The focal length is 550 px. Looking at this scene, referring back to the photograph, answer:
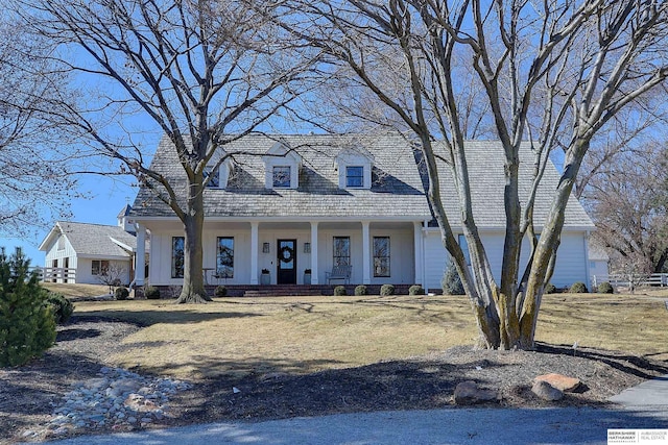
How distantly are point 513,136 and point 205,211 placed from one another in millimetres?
13662

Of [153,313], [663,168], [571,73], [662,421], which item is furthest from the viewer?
[663,168]

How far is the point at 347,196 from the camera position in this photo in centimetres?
2108

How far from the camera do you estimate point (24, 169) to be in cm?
1509

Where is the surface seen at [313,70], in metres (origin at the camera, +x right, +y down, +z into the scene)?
(-0.34, -2.58, 9.26)

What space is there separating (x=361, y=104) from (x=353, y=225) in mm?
10327

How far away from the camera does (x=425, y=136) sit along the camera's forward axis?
840cm

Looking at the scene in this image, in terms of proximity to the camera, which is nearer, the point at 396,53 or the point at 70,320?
the point at 396,53

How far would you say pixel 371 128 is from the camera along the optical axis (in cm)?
1186

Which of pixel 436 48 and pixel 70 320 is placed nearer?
pixel 436 48

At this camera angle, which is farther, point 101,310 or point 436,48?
point 101,310

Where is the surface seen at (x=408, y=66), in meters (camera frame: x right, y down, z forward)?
(1.15, -2.42, 8.45)

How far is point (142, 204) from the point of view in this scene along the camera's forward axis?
19.0 metres

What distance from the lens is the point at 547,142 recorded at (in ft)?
30.1

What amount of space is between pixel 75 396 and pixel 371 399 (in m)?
3.71

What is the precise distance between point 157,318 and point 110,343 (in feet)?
8.19

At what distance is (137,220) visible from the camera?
19.7 metres

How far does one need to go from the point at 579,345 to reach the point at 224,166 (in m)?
15.3

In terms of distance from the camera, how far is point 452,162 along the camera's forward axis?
911 cm

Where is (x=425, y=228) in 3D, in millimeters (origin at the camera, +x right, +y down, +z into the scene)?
(3396, 233, 20344)

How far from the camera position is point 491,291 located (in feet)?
27.2

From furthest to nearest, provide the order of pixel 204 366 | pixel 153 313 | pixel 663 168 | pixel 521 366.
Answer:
1. pixel 663 168
2. pixel 153 313
3. pixel 204 366
4. pixel 521 366

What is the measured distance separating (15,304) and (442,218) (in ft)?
21.7
